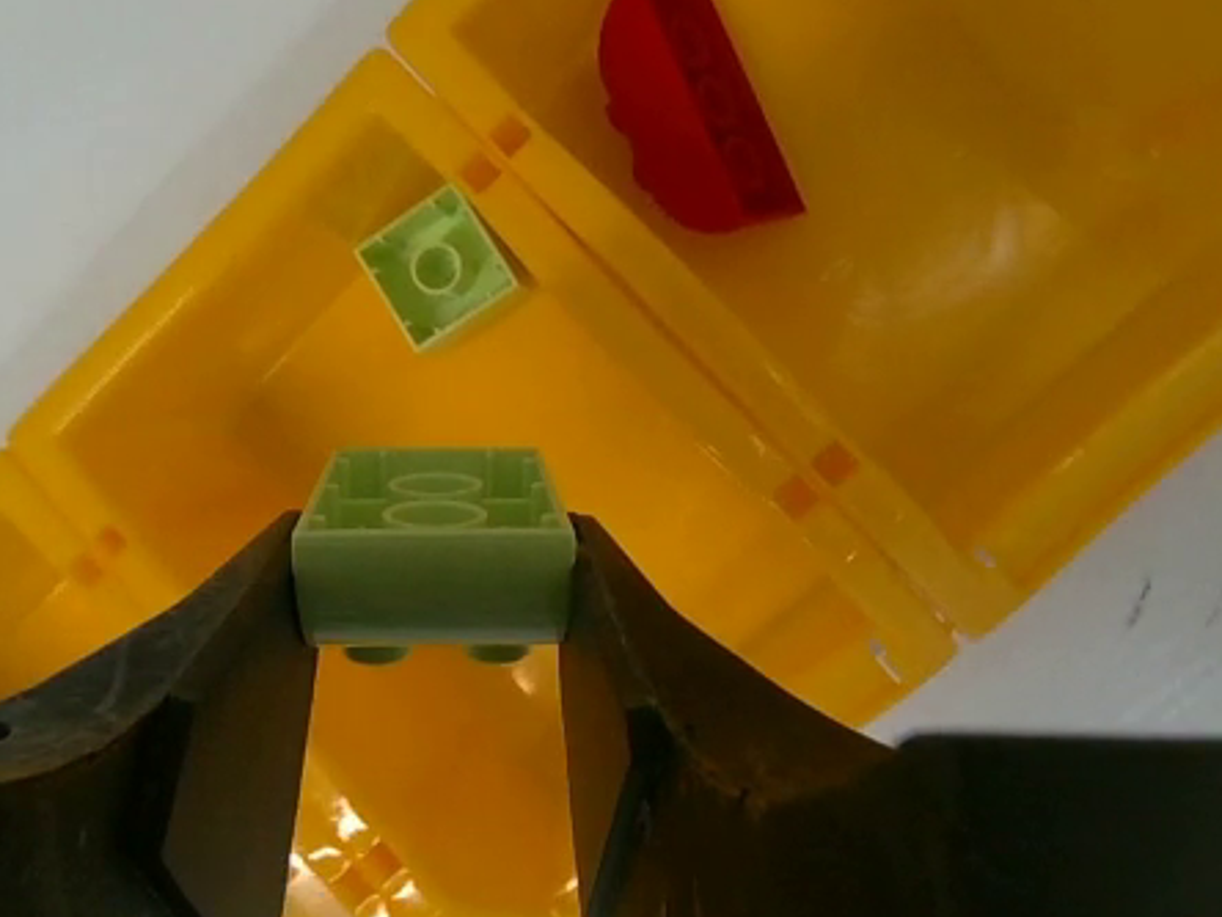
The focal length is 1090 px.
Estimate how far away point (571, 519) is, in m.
0.148
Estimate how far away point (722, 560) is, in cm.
28.2
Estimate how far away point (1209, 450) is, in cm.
25.9
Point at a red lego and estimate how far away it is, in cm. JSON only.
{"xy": [686, 111], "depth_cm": 24.5}
